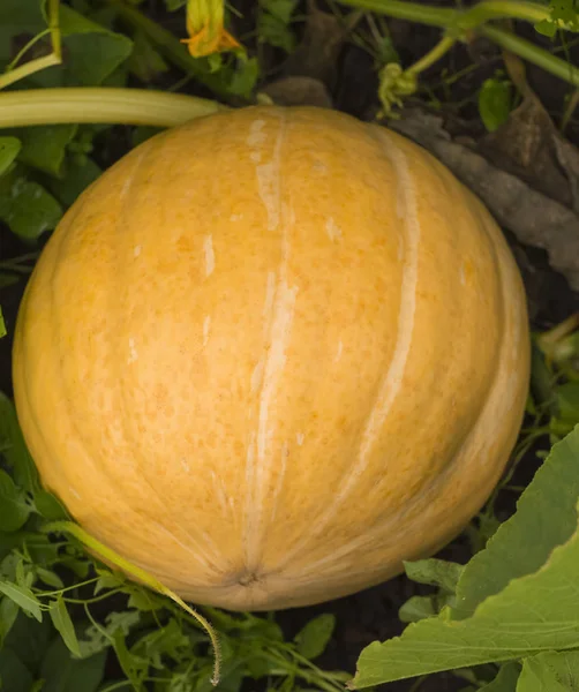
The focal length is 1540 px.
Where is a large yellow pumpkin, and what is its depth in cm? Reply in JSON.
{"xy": [273, 355], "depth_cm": 82.7}
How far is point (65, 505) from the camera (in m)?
0.896
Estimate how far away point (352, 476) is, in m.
0.847
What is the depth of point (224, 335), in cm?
82.6
